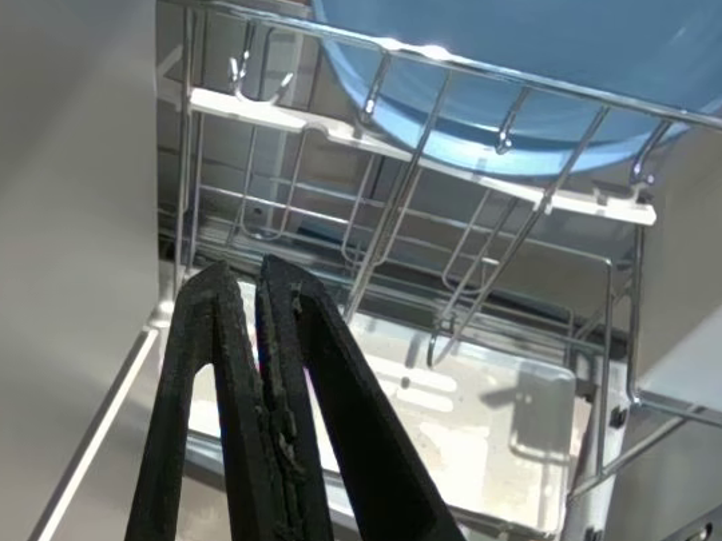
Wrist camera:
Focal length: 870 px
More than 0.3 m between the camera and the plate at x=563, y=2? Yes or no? yes
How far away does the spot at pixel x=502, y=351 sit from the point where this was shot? 78.2 cm
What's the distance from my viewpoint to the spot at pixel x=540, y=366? 78.0 cm
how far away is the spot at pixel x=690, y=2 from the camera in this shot 44.4 cm
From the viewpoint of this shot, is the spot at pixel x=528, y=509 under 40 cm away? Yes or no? no
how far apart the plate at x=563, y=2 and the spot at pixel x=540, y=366 38.8 cm
